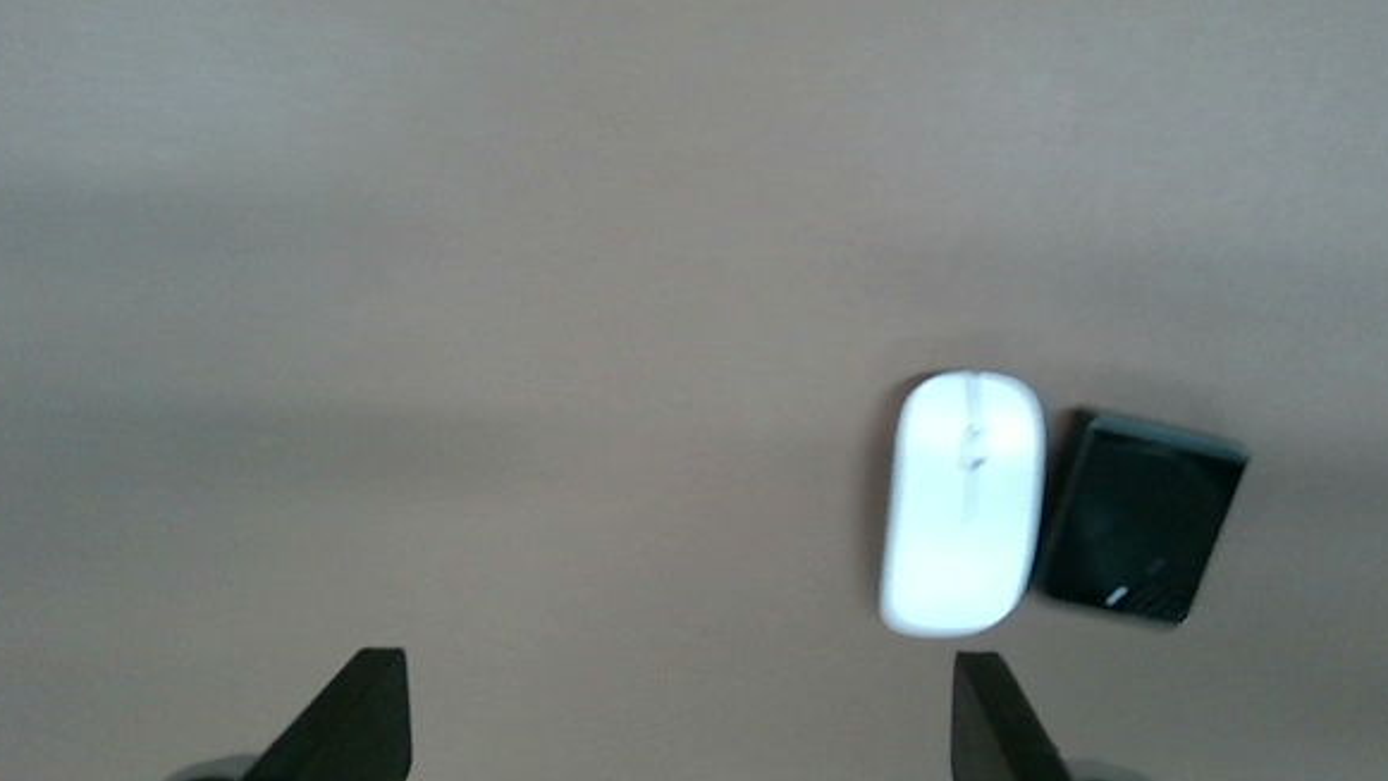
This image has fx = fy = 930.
Q1. I'm curious how long the white mouse at (x=966, y=478) is.
1) 20.1 cm 2) 6.2 cm 3) 11.1 cm 4) 36.2 cm
A1. 3

Q2. What would you say the width of the white mouse at (x=966, y=478) is?
1) 11.7 cm 2) 46.6 cm 3) 5.9 cm 4) 23.3 cm
A2. 3

Q3. What's the distance from my viewpoint to the white mouse at (x=966, y=478)?
1) 69.5 cm 2) 36.0 cm
A3. 2

